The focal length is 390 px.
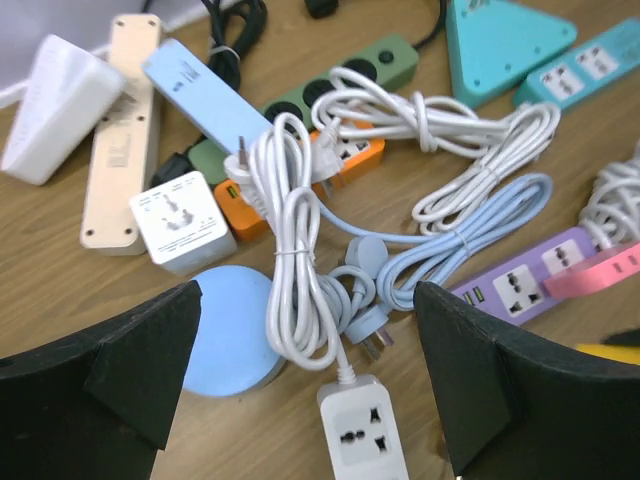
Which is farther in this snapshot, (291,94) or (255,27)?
(255,27)

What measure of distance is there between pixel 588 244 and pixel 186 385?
342 mm

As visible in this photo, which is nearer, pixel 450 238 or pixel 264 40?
pixel 450 238

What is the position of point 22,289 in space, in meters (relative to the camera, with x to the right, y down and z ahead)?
(-0.262, 0.038, 0.337)

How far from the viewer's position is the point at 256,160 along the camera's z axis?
279mm

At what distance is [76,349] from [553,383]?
9.2cm

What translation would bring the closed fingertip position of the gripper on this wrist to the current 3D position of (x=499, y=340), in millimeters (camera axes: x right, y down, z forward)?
(45, 5, -63)

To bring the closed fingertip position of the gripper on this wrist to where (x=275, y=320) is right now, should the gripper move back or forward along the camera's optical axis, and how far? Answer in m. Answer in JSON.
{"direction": "forward", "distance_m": 0.112}

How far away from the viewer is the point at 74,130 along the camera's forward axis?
1.121ft

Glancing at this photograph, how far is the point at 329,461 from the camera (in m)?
0.30

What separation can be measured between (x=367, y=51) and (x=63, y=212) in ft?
1.09

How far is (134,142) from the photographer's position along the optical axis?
1.145ft

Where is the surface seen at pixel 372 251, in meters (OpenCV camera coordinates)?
(0.040, 0.005, 0.316)

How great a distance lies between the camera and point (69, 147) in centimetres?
34.7

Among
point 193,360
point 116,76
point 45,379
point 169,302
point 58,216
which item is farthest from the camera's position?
point 58,216

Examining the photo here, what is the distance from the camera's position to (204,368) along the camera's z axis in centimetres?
28.7

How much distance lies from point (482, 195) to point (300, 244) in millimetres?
182

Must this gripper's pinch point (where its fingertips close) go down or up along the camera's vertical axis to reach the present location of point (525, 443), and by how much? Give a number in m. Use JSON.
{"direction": "down", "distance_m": 0.020}

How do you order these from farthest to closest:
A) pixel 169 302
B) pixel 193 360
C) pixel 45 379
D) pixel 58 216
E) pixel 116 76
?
pixel 58 216
pixel 116 76
pixel 193 360
pixel 169 302
pixel 45 379

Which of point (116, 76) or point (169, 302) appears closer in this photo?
point (169, 302)

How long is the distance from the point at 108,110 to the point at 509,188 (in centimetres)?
36.0

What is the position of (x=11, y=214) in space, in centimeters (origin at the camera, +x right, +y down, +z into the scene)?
(-28.7, -2.9, 35.7)

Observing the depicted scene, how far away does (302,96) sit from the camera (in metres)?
0.37

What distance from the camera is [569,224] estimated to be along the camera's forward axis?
373mm

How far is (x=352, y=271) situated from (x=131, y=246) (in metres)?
0.18

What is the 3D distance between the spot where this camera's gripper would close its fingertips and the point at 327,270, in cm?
20.2

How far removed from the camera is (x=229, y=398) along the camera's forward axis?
31.7 cm
